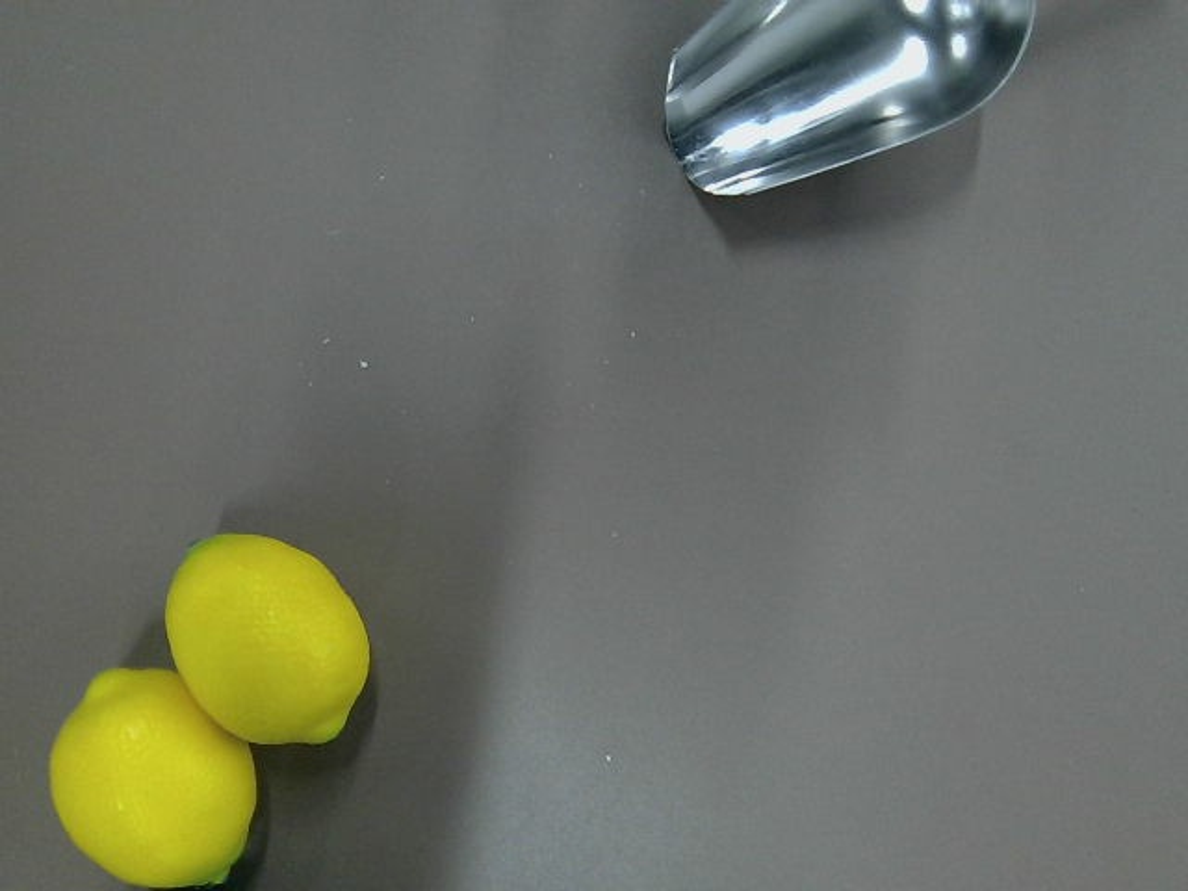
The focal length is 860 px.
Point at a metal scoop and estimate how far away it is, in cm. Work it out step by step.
Position in the image: (834, 84)
Opposite edges: (665, 98), (990, 98)
Apparent size = 990 − 665 = 325 px
True size ≈ 13.1 cm
Distance = focal length × true size ÷ apparent size = 860 × 13.1 ÷ 325 = 34.7 cm
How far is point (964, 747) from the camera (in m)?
0.369
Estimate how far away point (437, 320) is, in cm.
38.1
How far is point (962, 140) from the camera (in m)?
0.379
